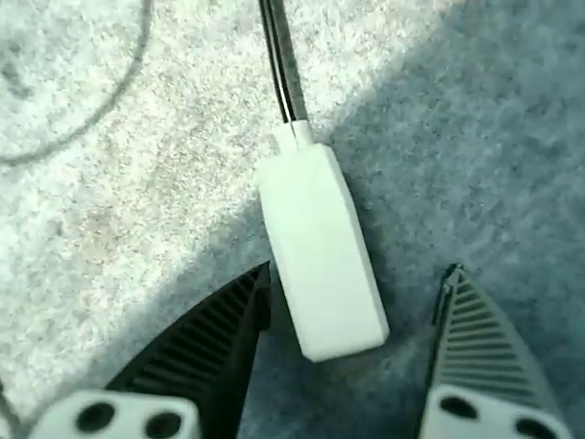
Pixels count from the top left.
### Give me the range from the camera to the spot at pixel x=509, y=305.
Roughly 11.1 cm from the viewpoint.

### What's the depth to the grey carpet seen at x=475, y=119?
Around 10.9 cm.

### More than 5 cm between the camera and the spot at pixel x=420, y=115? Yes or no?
Yes.

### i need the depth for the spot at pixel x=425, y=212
11.2 cm or so.

